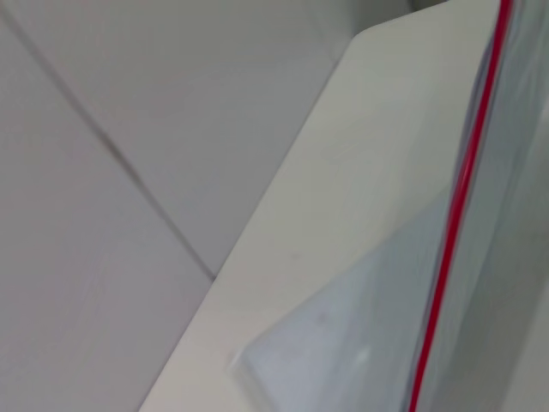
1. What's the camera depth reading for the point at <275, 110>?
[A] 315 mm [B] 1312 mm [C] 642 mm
[C]
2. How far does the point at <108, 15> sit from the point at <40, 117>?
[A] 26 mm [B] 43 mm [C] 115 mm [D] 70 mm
[C]
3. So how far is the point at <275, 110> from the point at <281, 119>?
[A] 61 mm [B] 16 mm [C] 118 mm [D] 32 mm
[B]
